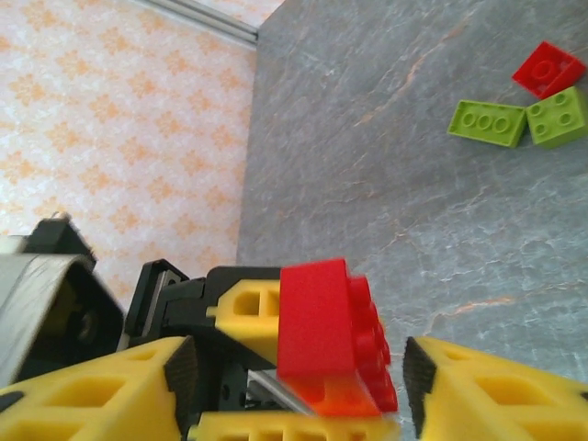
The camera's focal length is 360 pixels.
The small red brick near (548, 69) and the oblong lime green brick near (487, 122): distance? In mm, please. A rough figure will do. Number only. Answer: 57
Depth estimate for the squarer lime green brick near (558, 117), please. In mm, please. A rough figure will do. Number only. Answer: 252
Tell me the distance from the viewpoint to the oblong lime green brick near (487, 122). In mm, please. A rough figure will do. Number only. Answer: 310
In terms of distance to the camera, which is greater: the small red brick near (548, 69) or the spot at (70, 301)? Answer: small red brick near (548, 69)
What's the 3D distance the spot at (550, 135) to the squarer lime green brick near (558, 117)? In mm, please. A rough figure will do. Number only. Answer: 13
